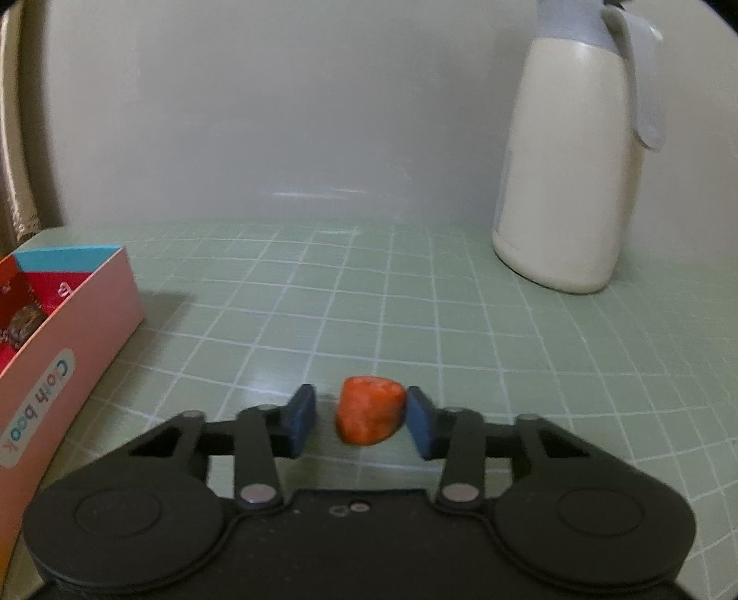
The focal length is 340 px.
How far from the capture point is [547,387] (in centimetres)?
17.5

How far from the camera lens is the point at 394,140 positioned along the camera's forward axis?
0.33 m

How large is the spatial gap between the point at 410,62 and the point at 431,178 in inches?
5.22

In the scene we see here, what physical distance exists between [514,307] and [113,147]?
1.833 feet

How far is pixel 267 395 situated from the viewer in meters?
0.17

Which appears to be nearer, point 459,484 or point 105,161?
point 459,484

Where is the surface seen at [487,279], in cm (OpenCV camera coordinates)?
(10.6, -2.9, 27.2)

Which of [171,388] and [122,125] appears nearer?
[171,388]

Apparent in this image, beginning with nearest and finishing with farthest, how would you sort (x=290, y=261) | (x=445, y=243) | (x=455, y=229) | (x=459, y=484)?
1. (x=459, y=484)
2. (x=290, y=261)
3. (x=445, y=243)
4. (x=455, y=229)

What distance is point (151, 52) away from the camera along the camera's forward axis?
0.29m

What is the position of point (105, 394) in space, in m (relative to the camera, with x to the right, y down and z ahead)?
(-0.151, 0.048, 0.158)

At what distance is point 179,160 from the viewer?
1.234ft

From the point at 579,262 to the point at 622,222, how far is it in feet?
0.18

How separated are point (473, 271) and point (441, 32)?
0.25 m

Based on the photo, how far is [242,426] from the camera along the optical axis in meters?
0.08

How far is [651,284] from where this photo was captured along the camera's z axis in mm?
280

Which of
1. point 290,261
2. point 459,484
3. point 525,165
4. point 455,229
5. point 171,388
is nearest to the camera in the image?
point 459,484

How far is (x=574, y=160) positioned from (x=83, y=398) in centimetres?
36.1

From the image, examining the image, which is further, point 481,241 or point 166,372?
point 481,241

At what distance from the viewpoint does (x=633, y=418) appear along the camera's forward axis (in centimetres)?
14.9

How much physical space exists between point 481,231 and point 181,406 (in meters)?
0.33

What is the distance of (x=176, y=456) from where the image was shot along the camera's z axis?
2.60 inches

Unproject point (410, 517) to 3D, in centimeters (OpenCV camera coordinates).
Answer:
(0.9, 3.5, 5.1)
